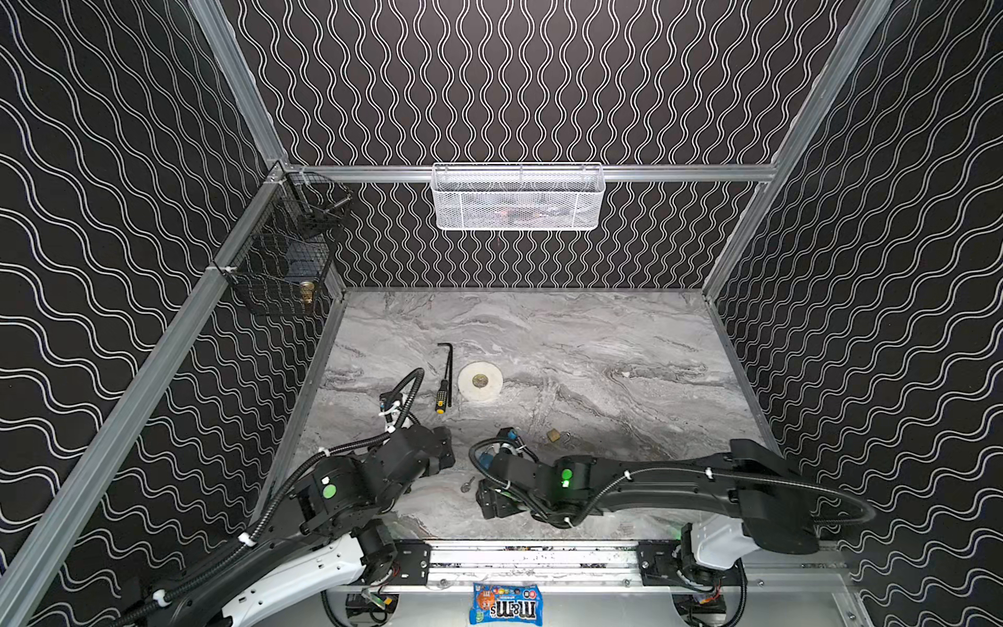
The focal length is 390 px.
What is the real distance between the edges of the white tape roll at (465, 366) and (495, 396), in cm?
11.4
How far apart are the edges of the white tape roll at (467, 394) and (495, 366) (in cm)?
10.9
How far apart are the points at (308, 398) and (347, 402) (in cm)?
12.0
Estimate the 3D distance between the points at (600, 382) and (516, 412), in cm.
23.8
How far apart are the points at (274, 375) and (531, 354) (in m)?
0.639
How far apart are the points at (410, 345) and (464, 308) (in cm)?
20.1
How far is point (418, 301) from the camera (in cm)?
119.4
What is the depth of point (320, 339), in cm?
116.3
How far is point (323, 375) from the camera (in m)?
1.033
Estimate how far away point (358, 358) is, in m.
1.064
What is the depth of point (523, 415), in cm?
96.2
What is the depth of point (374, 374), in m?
1.038
